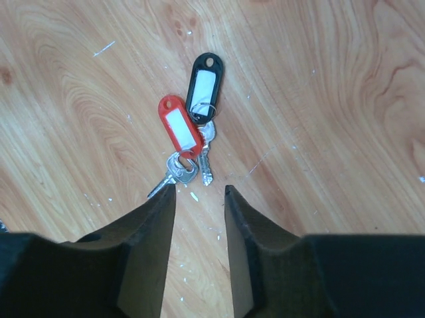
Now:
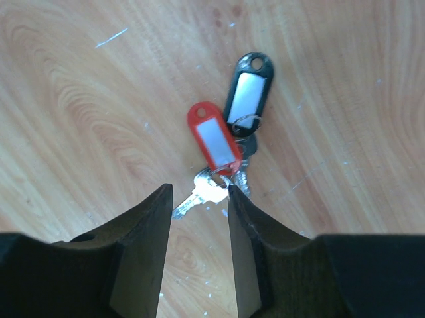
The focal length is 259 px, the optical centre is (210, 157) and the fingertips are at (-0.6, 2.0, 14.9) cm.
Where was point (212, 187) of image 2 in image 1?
[180, 169]
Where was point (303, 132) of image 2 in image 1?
[253, 119]
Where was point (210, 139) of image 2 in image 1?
[176, 127]
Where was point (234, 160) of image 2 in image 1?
[196, 145]
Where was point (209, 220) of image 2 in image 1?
[180, 202]
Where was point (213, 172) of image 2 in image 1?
[180, 156]
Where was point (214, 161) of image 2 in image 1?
[180, 146]
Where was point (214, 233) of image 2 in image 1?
[185, 215]
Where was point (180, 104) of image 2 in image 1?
[153, 98]
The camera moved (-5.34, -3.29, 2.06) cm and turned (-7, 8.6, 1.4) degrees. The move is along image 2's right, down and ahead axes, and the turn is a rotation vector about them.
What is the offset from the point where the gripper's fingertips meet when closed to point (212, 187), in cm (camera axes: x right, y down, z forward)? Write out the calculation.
Match in image 1: (180, 169)
Lens distortion: small
Corrected for the turn = (180, 169) rotated by (7, -8.6, -1.4) degrees = (139, 138)
Shift in x = 139 − 212 = -73 px
Pixels from centre = 139 − 210 = -71 px
Depth = (focal length × move right − pixels from centre × move ahead) ÷ shift = (259 × (-5.34) − (-71) × 2.06) ÷ (-73) = (-1383.06 − (-146.26)) ÷ (-73) = -1236.8 ÷ (-73) = 16.9 cm
Right of the camera = (x − centre x) × depth ÷ focal length = (212 − 210) × 16.9 ÷ 259 = 0.1 cm
Down from the camera = (y − centre y) × depth ÷ focal length = (187 − 157) × 16.9 ÷ 259 = 2.0 cm
Offset = (right, down, depth) − fingertips = (0.1, 2.0, 16.9) − (-0.6, 2.0, 14.9) = (0.7, 0.0, 2.0) cm
Between the fingers? maybe
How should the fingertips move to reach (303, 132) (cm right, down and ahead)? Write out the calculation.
Match in image 1: (253, 119)
Lens distortion: small
Corrected for the turn = (253, 119) rotated by (7, -8.6, -1.4) degrees = (213, 86)
Shift in x = 213 − 303 = -90 px
Pixels from centre = 213 − 210 = 3 px
Depth = (focal length × move right − pixels from centre × move ahead) ÷ shift = (259 × (-5.34) − 3 × 2.06) ÷ (-90) = (-1383.06 − 6.18) ÷ (-90) = -1389.24 ÷ (-90) = 15.4 cm
Right of the camera = (x − centre x) × depth ÷ focal length = (303 − 210) × 15.4 ÷ 259 = 5.5 cm
Down from the camera = (y − centre y) × depth ÷ focal length = (132 − 157) × 15.4 ÷ 259 = -1.5 cm
Offset = (right, down, depth) − fingertips = (5.5, -1.5, 15.4) − (-0.6, 2.0, 14.9) = (6.1, -3.5, 0.5) cm
Between the fingers? no
